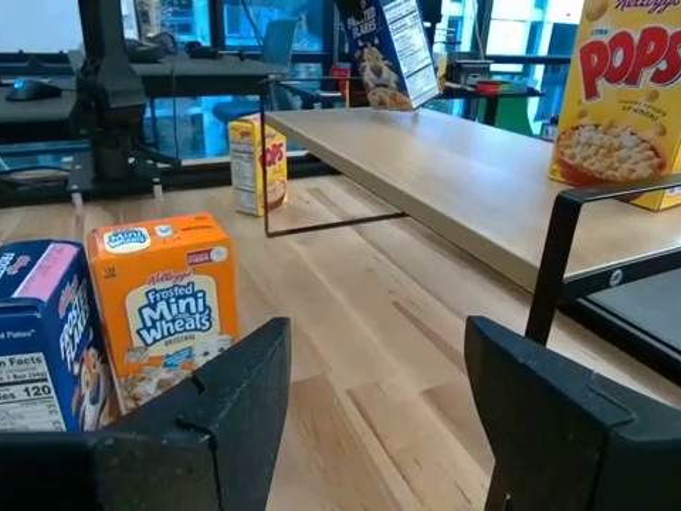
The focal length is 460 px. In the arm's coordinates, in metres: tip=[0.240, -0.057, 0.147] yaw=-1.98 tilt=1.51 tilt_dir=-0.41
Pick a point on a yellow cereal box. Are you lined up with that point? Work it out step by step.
Yellow cereal box: pixel (664, 50)
Spot straight below the gripper: below the image
Gap right in the image: about 0.147 m
Gap up in the image: about 0.158 m
Image right, in the arm's axes = (cos(yaw), sin(yaw)) = (cos(-1.98), sin(-1.98)) = (-0.398, -0.917)
Image up, in the arm's axes = (-sin(yaw), cos(yaw)) = (0.917, -0.398)
Move = gap right * image right + gap up * image up = 0.147 * (-0.398, -0.917) + 0.158 * (0.917, -0.398) = (0.086, -0.198) m
Target = tip + move = (0.240, -0.057) + (0.086, -0.198) = (0.326, -0.255) m
Distance to move = sqrt(0.086^2 + (-0.198)^2) = 0.216 m
Lined up (within 0.02 m)? 0.216 >= 0.02, so no
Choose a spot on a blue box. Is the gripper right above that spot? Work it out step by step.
Blue box: pixel (17, 332)
Spot straight below the gripper: below the image
Gap right in the image: about -0.146 m
Gap up in the image: about 0.068 m
Image right, in the arm's axes = (cos(yaw), sin(yaw)) = (cos(-1.98), sin(-1.98)) = (-0.398, -0.917)
Image up, in the arm's axes = (-sin(yaw), cos(yaw)) = (0.917, -0.398)
Move = gap right * image right + gap up * image up = -0.146 * (-0.398, -0.917) + 0.068 * (0.917, -0.398) = (0.120, 0.107) m
Target = tip + move = (0.240, -0.057) + (0.120, 0.107) = (0.360, 0.050) m
Distance to move = sqrt(0.120^2 + 0.107^2) = 0.161 m
Lined up (within 0.02 m)? 0.161 >= 0.02, so no
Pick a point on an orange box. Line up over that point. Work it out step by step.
Orange box: pixel (159, 260)
Spot straight below the gripper: below the image
Gap right in the image: about -0.109 m
Gap up in the image: about 0.134 m
Image right, in the arm's axes = (cos(yaw), sin(yaw)) = (cos(-1.98), sin(-1.98)) = (-0.398, -0.917)
Image up, in the arm's axes = (-sin(yaw), cos(yaw)) = (0.917, -0.398)
Move = gap right * image right + gap up * image up = -0.109 * (-0.398, -0.917) + 0.134 * (0.917, -0.398) = (0.166, 0.047) m
Target = tip + move = (0.240, -0.057) + (0.166, 0.047) = (0.406, -0.010) m
Distance to move = sqrt(0.166^2 + 0.047^2) = 0.173 m
Already lined up (within 0.02 m)? 0.173 >= 0.02, so no
